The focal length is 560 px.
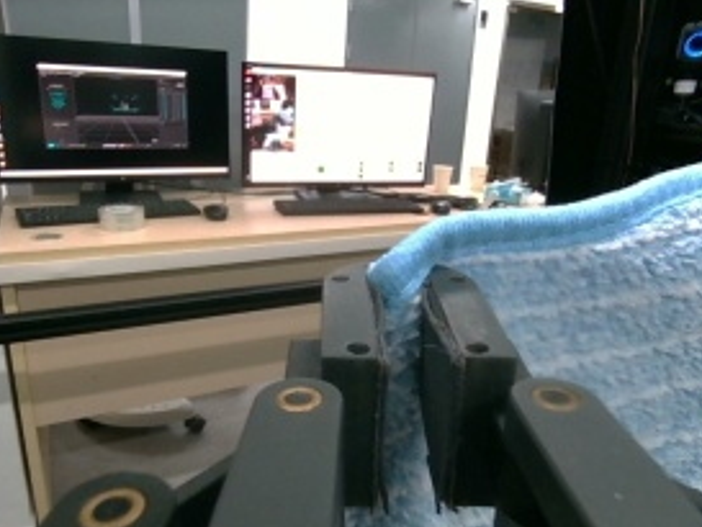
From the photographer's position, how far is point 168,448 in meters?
1.684

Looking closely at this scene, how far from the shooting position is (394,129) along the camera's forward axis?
5.899ft

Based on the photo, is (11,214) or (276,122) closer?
(11,214)

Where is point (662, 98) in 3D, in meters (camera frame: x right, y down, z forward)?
(0.736, -0.389, 1.343)

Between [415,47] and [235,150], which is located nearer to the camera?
[235,150]

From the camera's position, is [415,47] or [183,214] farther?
[415,47]

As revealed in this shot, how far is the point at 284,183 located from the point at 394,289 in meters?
1.637

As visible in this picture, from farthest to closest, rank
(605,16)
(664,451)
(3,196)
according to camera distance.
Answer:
(3,196) → (605,16) → (664,451)

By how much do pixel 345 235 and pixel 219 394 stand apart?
90.6 cm

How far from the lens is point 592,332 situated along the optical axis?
118 millimetres

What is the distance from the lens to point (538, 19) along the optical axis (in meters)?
4.421

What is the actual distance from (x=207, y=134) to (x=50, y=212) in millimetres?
491

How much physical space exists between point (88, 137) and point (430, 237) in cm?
156.5

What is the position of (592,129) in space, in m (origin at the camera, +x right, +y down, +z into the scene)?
(0.589, -0.325, 1.381)

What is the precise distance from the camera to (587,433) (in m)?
0.062

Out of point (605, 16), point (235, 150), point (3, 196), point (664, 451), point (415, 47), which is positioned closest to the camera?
point (664, 451)

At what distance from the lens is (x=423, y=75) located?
1.778 metres

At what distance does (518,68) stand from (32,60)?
381.8 cm

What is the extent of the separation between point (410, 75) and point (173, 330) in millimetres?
1056

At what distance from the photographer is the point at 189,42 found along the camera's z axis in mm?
1742

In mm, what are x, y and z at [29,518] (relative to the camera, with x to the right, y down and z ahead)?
(-741, 587, 1241)

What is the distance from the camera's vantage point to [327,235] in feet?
4.649

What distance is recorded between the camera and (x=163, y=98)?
1532 millimetres
